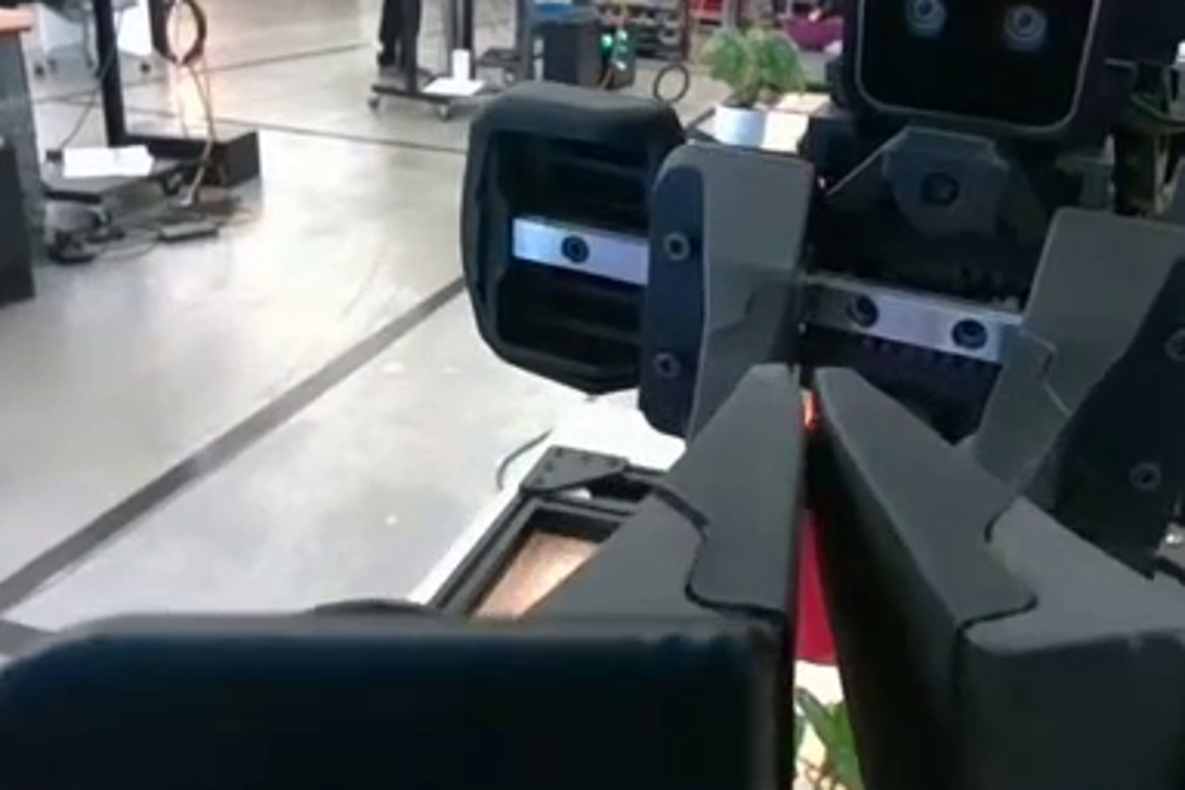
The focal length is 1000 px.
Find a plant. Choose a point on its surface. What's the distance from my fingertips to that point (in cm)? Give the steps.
Where the fingertips would meet: at (808, 433), depth ≈ 11.0 cm
Plant: at (748, 54), depth ≈ 185.2 cm
Forward = object depth - fingertip depth = 185.2 - 11.0 = 174.2 cm
Right of the fingertips ≈ 5.0 cm
Down from the fingertips ≈ -39.7 cm
Straight-line distance = √(forward² + right² + down²) = √(174.2² + 5.0² + (-39.7)²) = 178.7 cm
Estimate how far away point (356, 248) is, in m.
3.763
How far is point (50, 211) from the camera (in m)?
3.563
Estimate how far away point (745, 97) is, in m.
1.882
